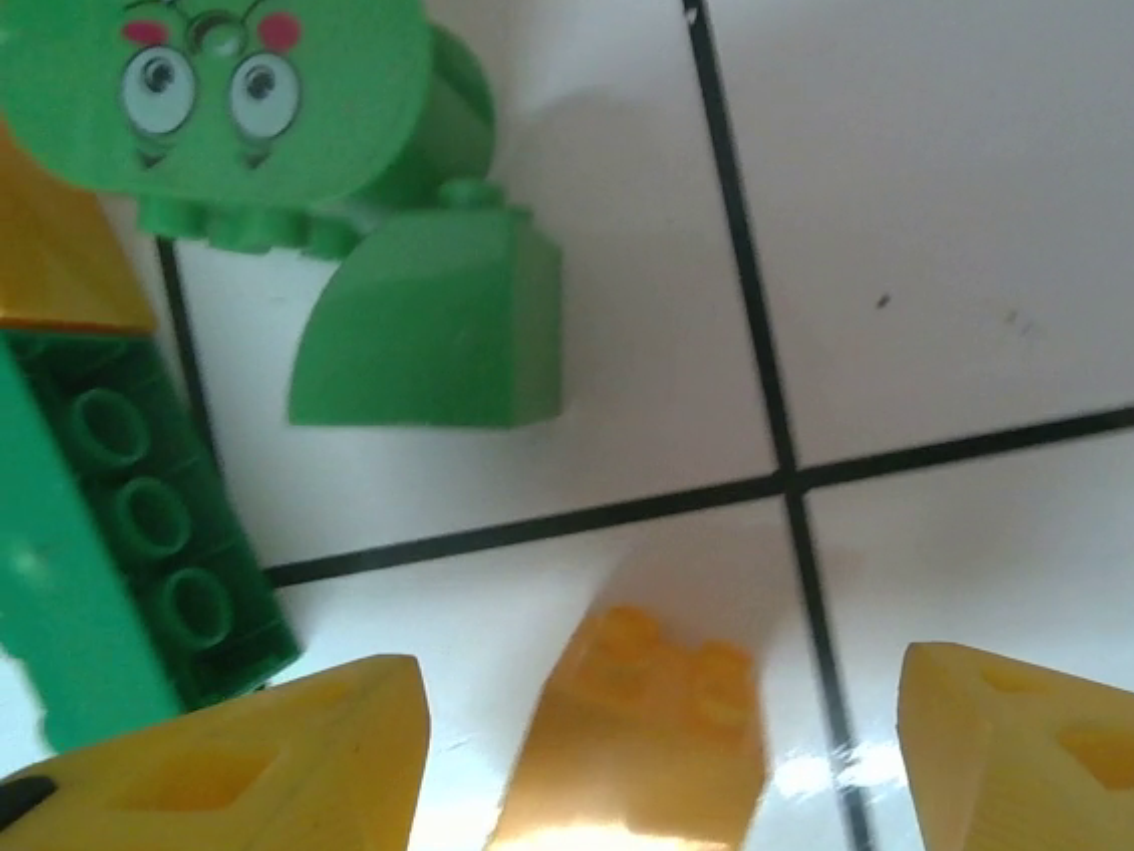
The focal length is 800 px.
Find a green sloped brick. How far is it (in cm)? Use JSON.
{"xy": [424, 324], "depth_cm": 10.4}
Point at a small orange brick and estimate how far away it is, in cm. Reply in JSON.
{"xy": [639, 715], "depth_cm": 11.2}
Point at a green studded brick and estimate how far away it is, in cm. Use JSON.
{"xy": [141, 534], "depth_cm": 12.4}
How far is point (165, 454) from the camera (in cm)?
13.5
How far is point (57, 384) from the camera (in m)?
0.121
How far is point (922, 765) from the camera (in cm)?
8.6
